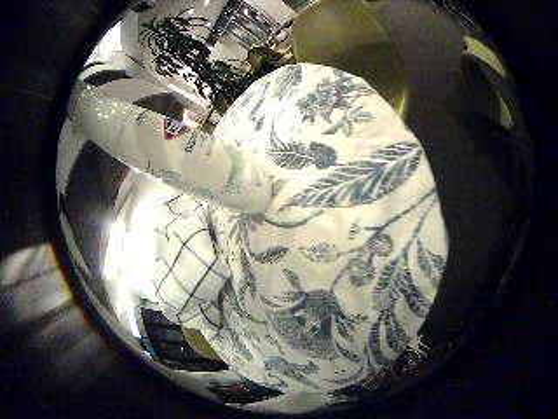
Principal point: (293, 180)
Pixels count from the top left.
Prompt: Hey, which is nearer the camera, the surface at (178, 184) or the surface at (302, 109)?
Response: surface at (178, 184)

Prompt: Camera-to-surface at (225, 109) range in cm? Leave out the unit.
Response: 178.5

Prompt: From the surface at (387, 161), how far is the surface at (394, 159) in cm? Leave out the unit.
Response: 0.5

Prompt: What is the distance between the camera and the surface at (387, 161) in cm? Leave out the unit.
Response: 7.9

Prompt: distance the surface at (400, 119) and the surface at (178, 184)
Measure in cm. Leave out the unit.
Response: 18.1

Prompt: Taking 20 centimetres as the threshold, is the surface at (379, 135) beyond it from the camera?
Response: No.

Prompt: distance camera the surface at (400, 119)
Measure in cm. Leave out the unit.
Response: 7.9

